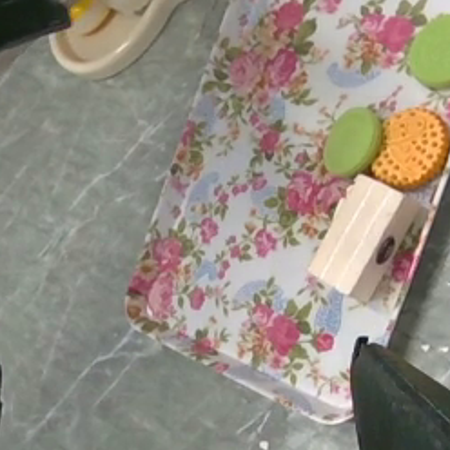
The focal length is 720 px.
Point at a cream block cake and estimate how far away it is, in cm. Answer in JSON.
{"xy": [369, 236], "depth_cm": 40.0}
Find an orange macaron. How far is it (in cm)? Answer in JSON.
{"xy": [409, 147], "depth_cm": 41.3}
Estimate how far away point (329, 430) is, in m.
0.425
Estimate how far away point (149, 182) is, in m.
0.574
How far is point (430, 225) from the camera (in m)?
0.396
